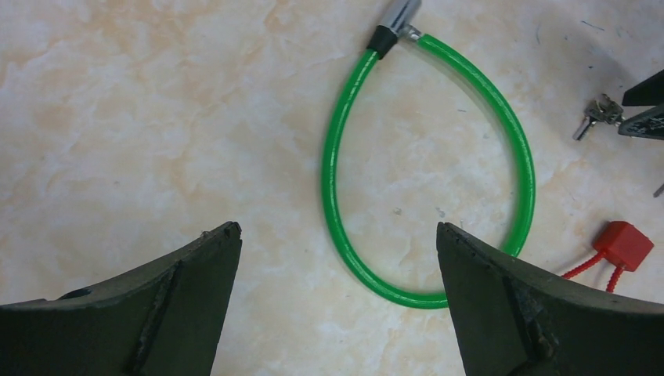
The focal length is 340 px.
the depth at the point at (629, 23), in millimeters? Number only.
313

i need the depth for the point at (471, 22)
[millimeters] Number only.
299

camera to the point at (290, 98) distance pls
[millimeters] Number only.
282

